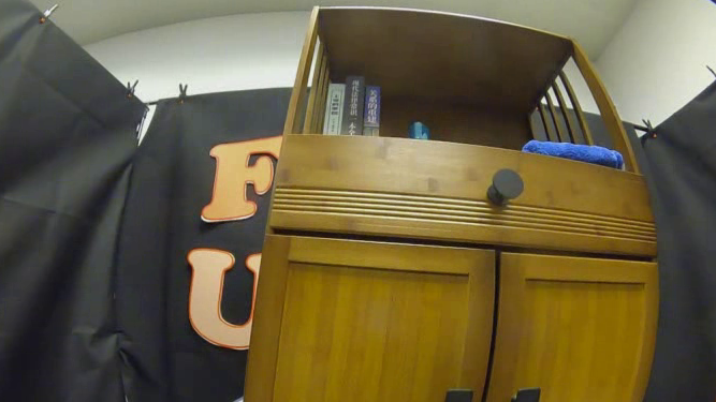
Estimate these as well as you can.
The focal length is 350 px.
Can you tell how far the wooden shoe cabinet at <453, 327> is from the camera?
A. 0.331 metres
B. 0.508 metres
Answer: A
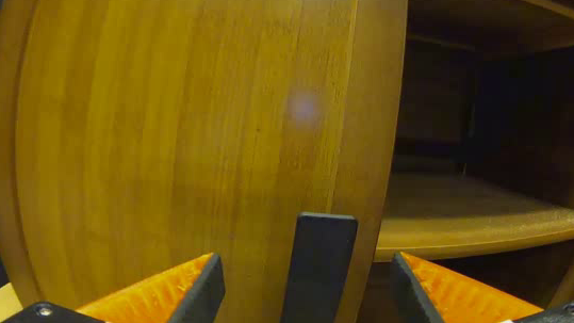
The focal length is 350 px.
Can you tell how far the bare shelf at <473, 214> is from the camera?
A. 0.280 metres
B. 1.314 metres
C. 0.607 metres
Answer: A
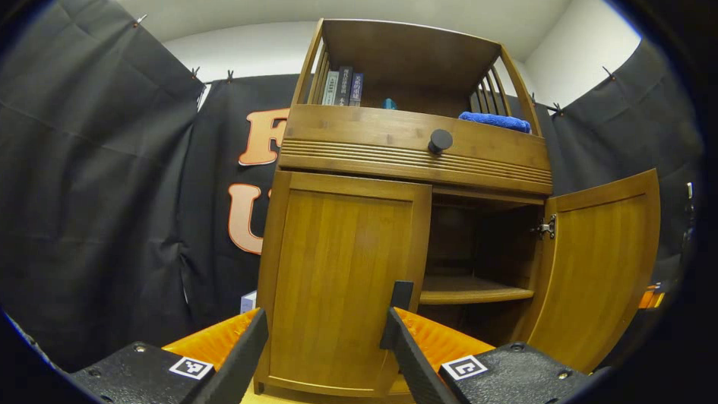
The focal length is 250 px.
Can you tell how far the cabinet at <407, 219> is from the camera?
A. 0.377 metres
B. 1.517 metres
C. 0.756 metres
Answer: A
